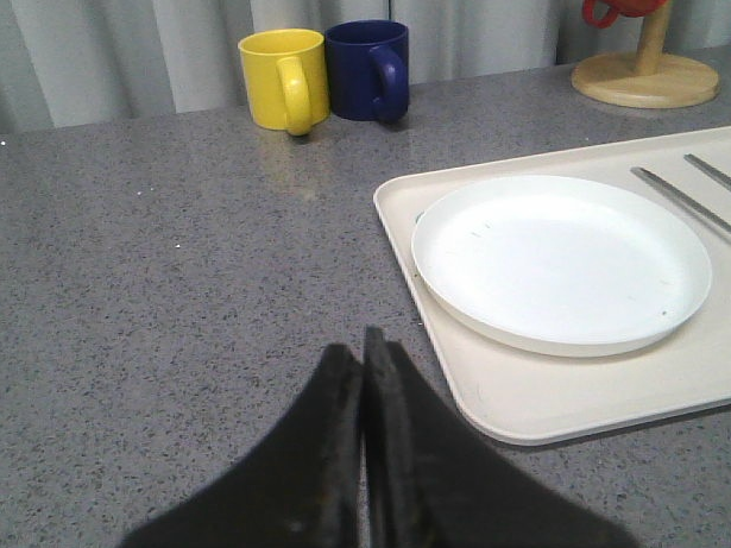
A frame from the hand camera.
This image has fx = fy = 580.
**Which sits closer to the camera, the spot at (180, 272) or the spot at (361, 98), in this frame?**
The spot at (180, 272).

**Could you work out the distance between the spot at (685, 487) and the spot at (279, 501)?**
About 26.2 cm.

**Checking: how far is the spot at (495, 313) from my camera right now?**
About 36.0 cm.

